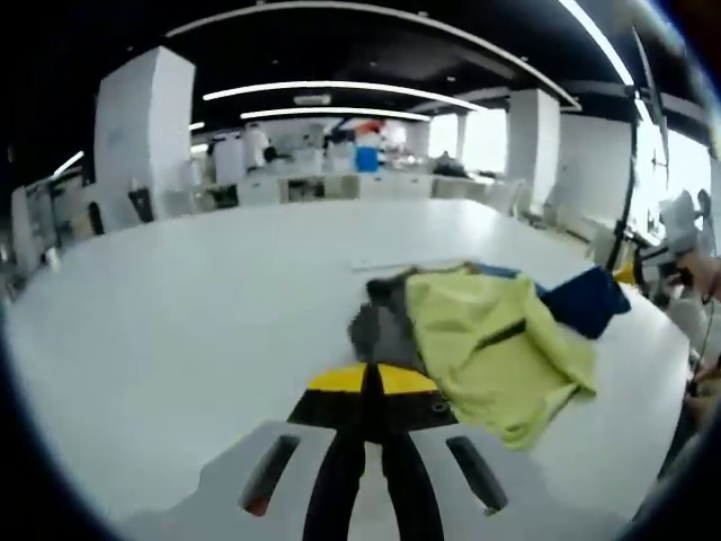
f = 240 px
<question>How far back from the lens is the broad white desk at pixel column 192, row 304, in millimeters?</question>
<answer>about 299 millimeters</answer>
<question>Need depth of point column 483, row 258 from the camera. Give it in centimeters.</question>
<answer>about 48.7 centimeters</answer>
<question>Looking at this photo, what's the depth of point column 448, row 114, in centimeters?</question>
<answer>about 522.3 centimeters</answer>
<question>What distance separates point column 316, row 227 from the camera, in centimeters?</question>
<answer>about 63.5 centimeters</answer>
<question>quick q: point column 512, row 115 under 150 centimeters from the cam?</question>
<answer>no</answer>
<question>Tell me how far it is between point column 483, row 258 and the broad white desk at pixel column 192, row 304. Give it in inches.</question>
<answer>about 22.5 inches</answer>
